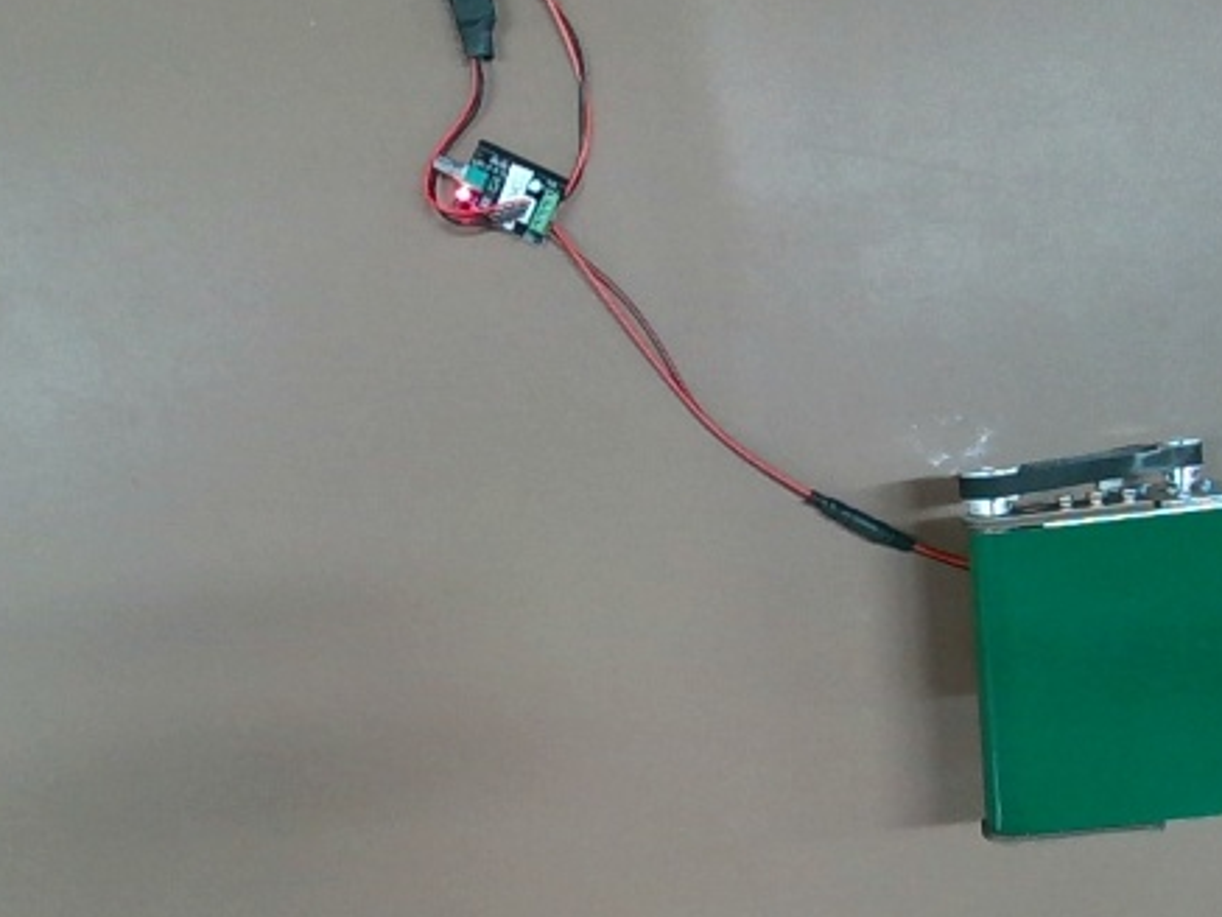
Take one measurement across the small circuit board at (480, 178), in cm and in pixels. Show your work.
True span ≈ 6.4 cm
Opposite edges: (439, 159), (555, 214)
Span in pixels = √((555 − 439)² + (214 − 159)²) = 128 px
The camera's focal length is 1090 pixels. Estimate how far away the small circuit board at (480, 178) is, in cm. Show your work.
Depth = focal length × true span / span in pixels = 1090 × 6.4 / 128 = 54.5 cm
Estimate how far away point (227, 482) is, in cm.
57.7
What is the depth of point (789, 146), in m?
0.536
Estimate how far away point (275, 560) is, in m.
0.583
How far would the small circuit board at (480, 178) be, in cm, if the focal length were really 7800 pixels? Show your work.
Depth = focal length × true span / span in pixels = 7800 × 6.4 / 128 = 390.0 cm
